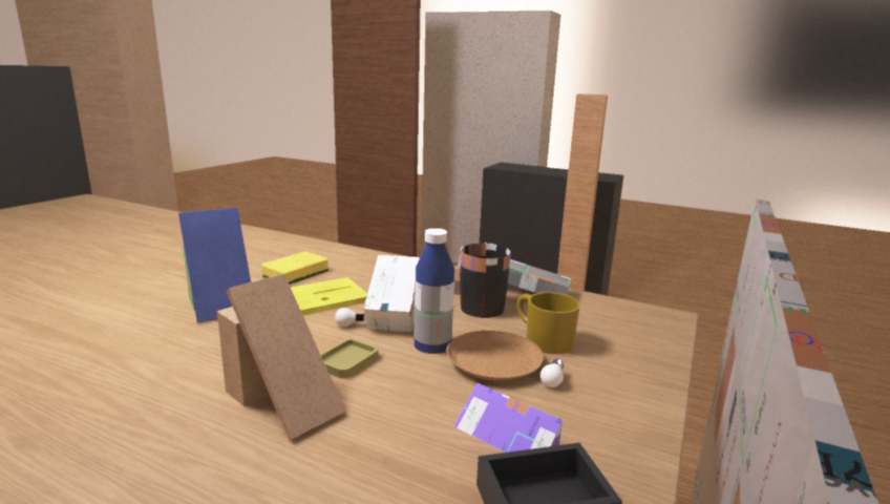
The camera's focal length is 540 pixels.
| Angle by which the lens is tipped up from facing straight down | 72° |
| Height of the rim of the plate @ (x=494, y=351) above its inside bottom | 0.012 m |
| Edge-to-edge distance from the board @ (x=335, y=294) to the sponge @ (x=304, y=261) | 0.039 m |
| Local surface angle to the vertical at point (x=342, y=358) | 90° |
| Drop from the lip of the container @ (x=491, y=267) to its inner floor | 0.103 m |
